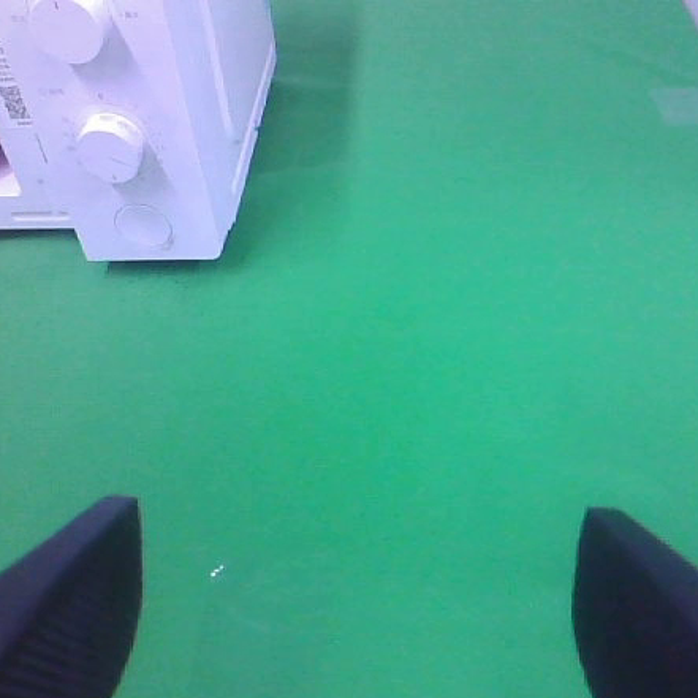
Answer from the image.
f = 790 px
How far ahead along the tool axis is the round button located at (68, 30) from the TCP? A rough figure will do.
In the pointing direction, the distance still to close between the jaws and the round button located at (68, 30) is 34 centimeters.
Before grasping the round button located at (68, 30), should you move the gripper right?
no
